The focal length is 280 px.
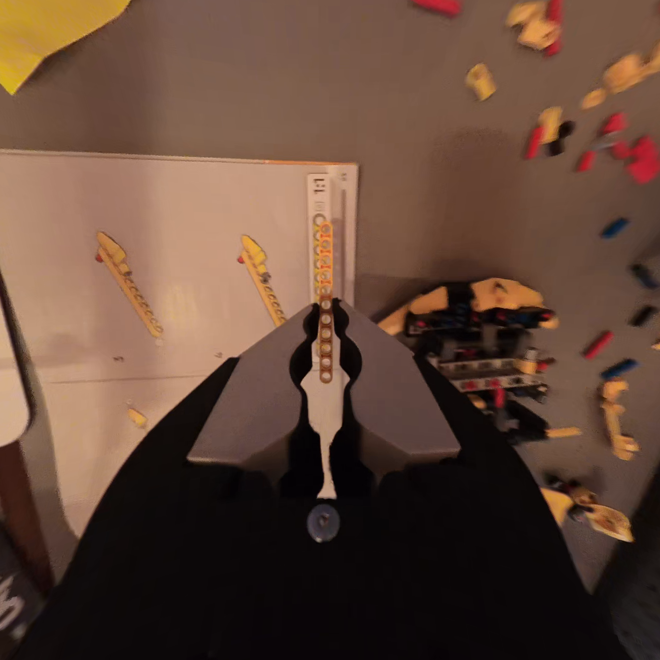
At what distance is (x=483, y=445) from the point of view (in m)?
0.067

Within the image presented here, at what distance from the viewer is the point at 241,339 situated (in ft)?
0.570

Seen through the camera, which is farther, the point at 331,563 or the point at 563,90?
the point at 563,90

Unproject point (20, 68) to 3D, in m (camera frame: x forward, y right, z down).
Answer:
(0.127, -0.141, -0.119)

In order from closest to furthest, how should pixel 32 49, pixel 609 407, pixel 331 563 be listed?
pixel 331 563 < pixel 32 49 < pixel 609 407

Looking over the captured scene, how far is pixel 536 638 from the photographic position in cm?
3.8

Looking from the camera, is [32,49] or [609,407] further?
[609,407]

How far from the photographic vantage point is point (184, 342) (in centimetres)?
17.0

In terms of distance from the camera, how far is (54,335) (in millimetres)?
161

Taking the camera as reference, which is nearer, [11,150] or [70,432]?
[11,150]

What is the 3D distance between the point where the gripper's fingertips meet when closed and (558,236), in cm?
15.5

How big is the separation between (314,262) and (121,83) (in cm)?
12.4

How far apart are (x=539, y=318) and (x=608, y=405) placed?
109mm

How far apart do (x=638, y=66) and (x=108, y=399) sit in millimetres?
362

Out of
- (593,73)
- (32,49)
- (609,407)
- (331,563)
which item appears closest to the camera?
(331,563)

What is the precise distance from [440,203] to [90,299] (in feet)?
0.692

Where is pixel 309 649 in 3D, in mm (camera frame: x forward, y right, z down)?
(37, -3, 43)

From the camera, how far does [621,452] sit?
216 millimetres

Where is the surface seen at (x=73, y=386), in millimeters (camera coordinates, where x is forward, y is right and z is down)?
(170, -158, 35)

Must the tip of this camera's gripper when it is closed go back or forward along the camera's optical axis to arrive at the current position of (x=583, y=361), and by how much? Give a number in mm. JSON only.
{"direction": "forward", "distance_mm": 54}

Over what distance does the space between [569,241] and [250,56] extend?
0.702 feet

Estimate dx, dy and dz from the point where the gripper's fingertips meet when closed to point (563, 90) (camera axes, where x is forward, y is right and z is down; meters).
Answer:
(0.002, 0.130, -0.119)

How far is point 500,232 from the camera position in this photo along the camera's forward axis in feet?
0.569

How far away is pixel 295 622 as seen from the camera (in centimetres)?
3.9

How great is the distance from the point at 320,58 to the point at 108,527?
0.650 feet

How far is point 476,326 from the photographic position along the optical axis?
0.527ft

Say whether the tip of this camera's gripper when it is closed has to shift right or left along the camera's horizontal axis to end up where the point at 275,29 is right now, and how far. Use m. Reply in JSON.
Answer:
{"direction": "left", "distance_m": 0.026}
